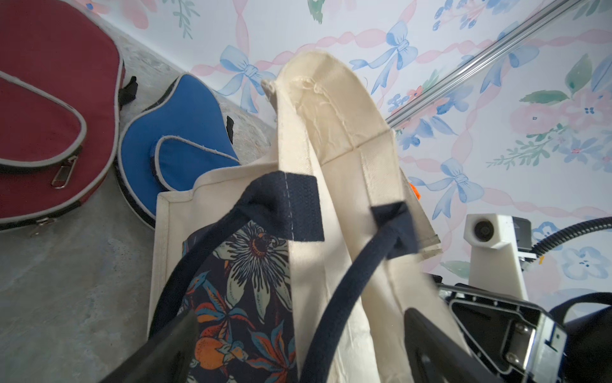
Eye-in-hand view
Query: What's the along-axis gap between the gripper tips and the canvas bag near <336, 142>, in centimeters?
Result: 11.1 cm
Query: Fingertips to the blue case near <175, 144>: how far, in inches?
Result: 10.9 in
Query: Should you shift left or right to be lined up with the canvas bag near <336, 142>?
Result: Right
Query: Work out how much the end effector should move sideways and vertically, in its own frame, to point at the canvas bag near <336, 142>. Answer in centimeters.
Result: 2.8 cm right / 4.5 cm up
